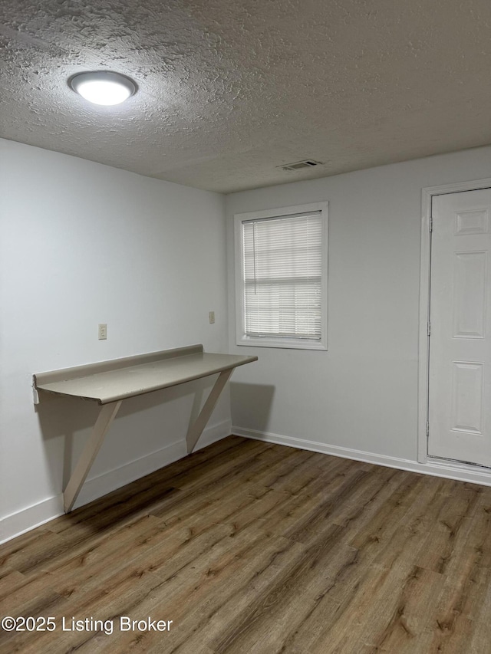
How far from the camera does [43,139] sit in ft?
8.38

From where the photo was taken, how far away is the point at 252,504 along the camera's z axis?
9.58ft

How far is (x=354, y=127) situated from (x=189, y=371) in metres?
1.79

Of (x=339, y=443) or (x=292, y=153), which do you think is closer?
(x=292, y=153)

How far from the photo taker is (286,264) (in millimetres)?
3941

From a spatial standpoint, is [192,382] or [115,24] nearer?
[115,24]

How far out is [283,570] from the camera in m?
2.22

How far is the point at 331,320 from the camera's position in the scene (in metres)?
3.69

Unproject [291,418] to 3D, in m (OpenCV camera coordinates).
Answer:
(0.40, 0.79, 3.96)

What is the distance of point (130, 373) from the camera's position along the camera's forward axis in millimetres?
3062

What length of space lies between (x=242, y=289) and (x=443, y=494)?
2.30 metres

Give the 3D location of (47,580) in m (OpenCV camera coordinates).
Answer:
(-0.94, 1.20, 2.17)

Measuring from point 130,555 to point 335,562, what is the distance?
1049 millimetres

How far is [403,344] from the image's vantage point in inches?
132

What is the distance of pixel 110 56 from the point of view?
1.67m

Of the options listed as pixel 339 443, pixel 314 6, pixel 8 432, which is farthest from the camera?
pixel 339 443

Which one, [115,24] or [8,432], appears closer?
[115,24]

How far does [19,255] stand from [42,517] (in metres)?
1.54

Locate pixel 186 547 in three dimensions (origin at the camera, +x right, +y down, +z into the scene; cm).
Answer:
(-32, 118, 244)

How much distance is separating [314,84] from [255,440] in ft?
9.92

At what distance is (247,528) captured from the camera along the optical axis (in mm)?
2623

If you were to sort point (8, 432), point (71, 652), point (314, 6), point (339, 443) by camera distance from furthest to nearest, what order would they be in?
point (339, 443)
point (8, 432)
point (71, 652)
point (314, 6)

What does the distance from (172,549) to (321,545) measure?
2.61 ft
